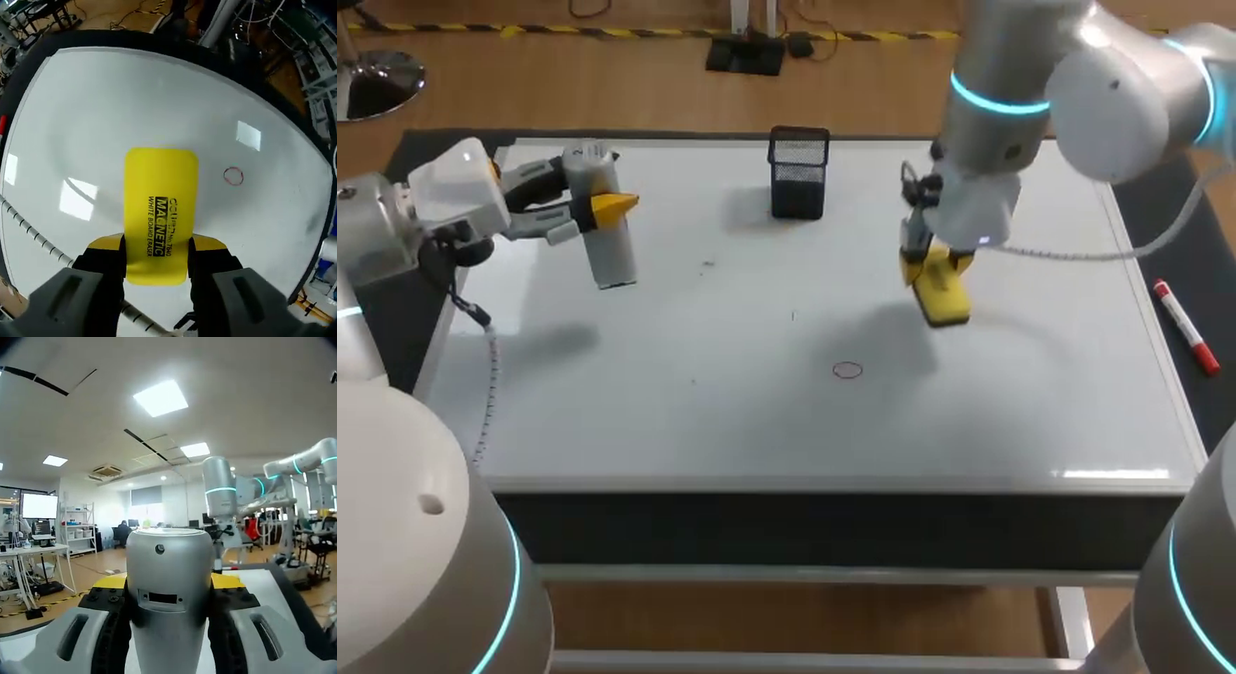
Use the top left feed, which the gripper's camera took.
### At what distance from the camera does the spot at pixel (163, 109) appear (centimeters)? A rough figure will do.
Maybe 19 cm.

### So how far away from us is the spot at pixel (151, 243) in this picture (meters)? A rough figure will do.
Somewhere near 0.09 m.

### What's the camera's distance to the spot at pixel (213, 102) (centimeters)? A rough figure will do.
The spot at pixel (213, 102) sits about 20 cm away.

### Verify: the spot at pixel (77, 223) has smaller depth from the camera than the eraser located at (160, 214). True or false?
False.

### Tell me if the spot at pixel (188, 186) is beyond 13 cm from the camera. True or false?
False.

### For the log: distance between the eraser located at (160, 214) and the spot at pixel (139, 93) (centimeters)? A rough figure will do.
Best guess: 16 cm.

